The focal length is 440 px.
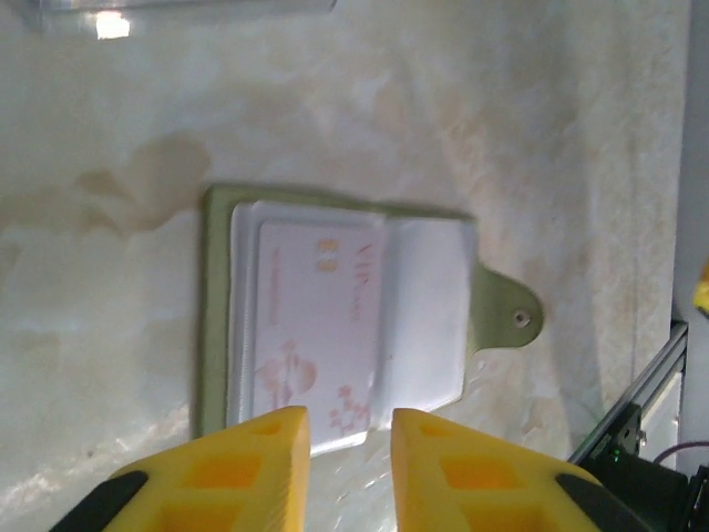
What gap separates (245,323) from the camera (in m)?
0.149

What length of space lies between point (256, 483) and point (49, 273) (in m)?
0.094

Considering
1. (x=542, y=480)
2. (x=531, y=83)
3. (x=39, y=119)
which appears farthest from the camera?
(x=531, y=83)

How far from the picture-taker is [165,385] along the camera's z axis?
14.3 cm

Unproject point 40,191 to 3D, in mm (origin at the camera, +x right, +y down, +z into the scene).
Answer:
(-82, -21, 115)

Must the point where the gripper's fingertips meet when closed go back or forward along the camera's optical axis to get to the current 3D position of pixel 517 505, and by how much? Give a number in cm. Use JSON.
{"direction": "back", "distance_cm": 3.6}

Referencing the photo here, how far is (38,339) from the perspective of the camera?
119 millimetres

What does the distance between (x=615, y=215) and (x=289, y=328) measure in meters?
0.355

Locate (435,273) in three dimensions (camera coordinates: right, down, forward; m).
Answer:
(0.043, 0.002, 0.214)

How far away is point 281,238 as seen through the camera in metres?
0.153

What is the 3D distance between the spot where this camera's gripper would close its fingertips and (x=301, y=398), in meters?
0.075

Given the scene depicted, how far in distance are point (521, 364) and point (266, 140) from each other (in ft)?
0.773

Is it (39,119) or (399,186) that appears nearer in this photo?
(39,119)

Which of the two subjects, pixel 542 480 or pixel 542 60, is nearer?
pixel 542 480

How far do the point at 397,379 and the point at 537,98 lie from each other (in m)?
0.203

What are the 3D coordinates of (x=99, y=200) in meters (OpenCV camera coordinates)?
(-0.071, -0.020, 0.125)

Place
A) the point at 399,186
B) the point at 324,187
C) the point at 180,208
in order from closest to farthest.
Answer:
the point at 180,208 → the point at 324,187 → the point at 399,186

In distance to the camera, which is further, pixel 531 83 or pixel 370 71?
pixel 531 83

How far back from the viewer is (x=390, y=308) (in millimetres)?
195

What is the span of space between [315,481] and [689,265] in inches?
24.86

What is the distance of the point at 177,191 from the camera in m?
0.139

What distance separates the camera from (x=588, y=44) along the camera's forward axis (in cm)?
31.7

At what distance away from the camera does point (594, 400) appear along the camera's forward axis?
1.326 ft

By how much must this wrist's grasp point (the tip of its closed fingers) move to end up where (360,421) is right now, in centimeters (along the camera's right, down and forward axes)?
(0.5, 3.0, 9.2)

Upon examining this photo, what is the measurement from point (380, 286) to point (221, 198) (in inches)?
3.03

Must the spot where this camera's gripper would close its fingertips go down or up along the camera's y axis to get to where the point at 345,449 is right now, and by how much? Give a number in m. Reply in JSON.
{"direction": "down", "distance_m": 0.048}

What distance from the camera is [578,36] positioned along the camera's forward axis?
1.001 feet
